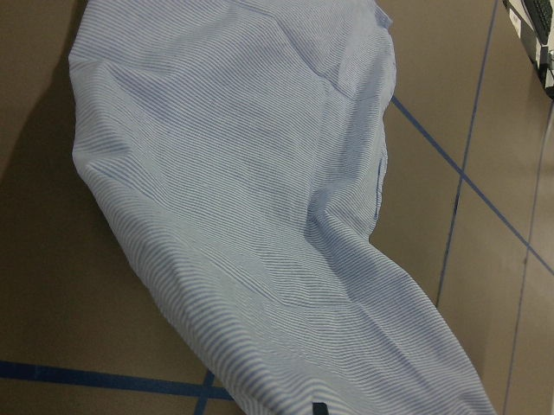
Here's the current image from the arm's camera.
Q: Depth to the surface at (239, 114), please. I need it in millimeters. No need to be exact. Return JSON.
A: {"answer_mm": 336}
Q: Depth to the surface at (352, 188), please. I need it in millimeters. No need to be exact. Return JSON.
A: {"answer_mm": 409}
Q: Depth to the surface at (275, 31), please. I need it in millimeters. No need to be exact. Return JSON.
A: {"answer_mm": 359}
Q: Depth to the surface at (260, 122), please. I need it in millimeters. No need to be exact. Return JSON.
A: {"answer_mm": 350}
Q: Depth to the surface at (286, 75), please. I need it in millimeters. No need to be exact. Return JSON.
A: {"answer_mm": 373}
